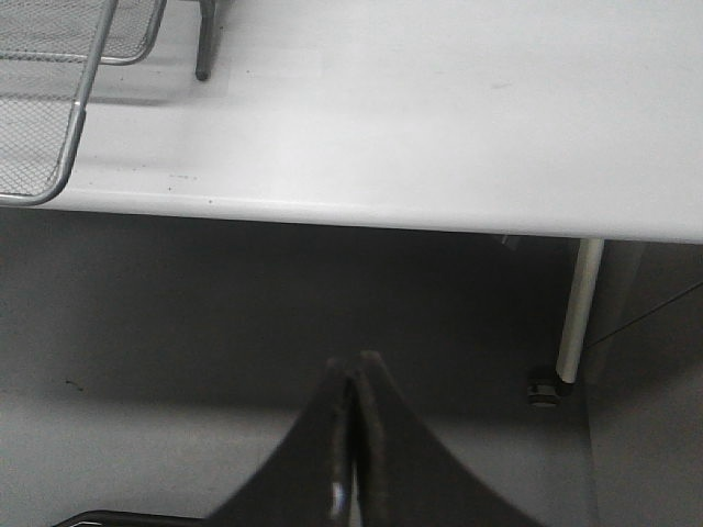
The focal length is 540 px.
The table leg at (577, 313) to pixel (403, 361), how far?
Roughly 33.1 centimeters
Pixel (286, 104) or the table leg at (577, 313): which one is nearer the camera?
Pixel (286, 104)
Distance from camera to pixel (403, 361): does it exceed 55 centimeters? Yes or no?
Yes
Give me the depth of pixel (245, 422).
Roughly 102.4 centimeters
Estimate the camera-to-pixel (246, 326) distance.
Roughly 108.9 centimeters
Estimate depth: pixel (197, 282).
Roughly 112.3 centimeters
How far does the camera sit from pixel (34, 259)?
Roughly 114.3 centimeters
